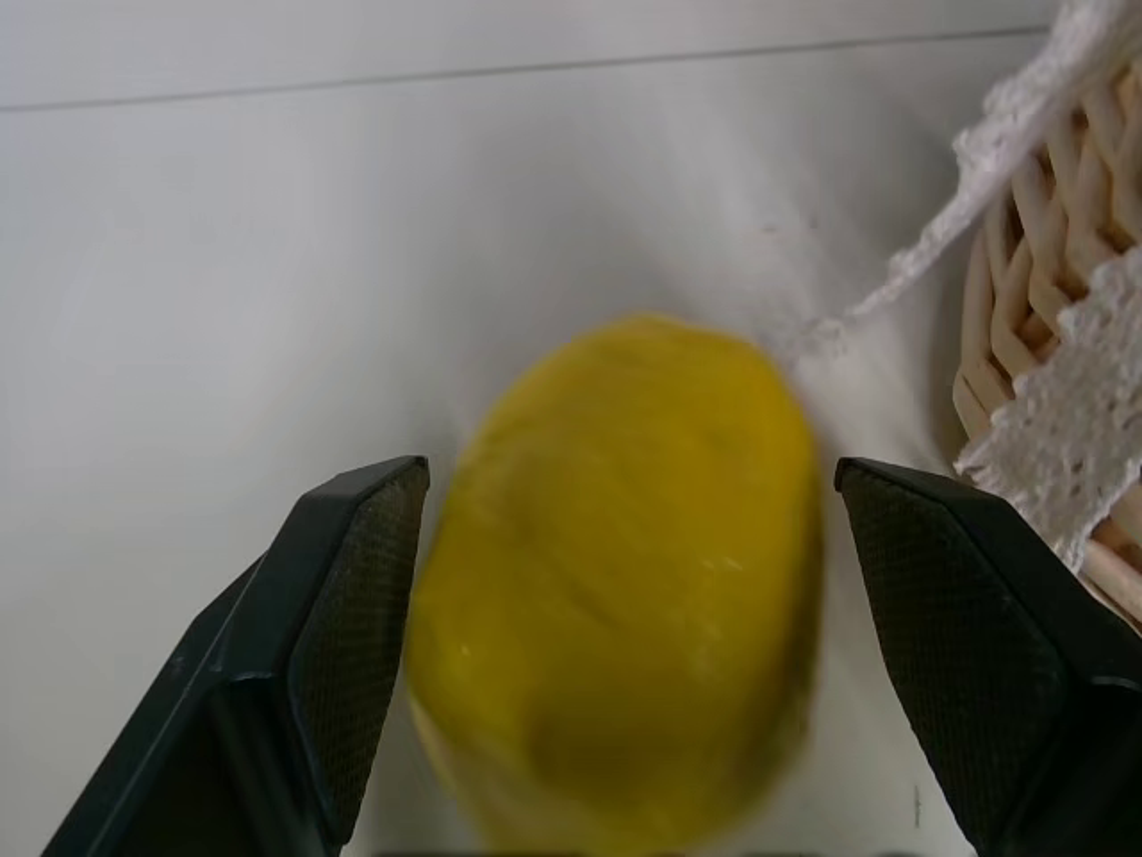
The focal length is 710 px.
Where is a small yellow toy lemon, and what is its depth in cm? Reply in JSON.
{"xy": [627, 572], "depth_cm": 7.2}
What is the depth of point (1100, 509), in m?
0.09
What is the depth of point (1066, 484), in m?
0.09
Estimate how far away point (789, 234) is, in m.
0.16
